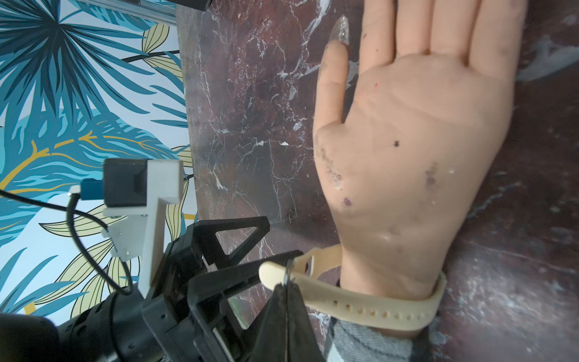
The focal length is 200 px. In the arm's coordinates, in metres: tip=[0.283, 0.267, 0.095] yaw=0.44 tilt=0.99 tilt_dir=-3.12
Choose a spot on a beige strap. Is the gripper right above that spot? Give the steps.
Beige strap: pixel (371, 311)
Going straight down, the gripper lands at: (343, 266)
Offset right in the image: about 0.023 m
Offset up in the image: about -0.007 m
Image right, in the arm's axes = (cos(yaw), sin(yaw)) = (cos(0.44), sin(0.44)) = (0.905, 0.426)
Image up, in the arm's axes = (-sin(yaw), cos(yaw)) = (-0.426, 0.905)
Move = offset right * image right + offset up * image up = 0.023 * (0.905, 0.426) + (-0.007) * (-0.426, 0.905) = (0.024, 0.003) m
Goal = tip + move = (0.283, 0.267) + (0.024, 0.003) = (0.307, 0.270) m
Distance to move = sqrt(0.024^2 + 0.003^2) = 0.024 m
Lined up (within 0.02 m)? 0.024 >= 0.02, so no
